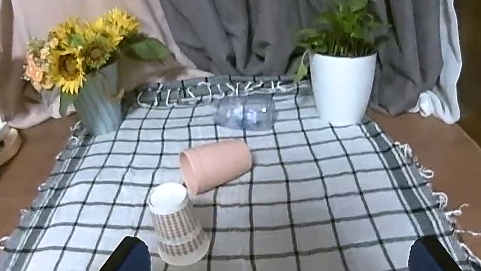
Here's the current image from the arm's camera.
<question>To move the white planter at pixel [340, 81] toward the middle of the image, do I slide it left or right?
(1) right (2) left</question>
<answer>2</answer>
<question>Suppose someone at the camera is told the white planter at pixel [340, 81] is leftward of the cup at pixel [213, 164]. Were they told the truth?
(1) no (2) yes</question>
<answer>1</answer>
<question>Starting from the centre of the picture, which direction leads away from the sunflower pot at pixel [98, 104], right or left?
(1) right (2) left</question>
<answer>1</answer>
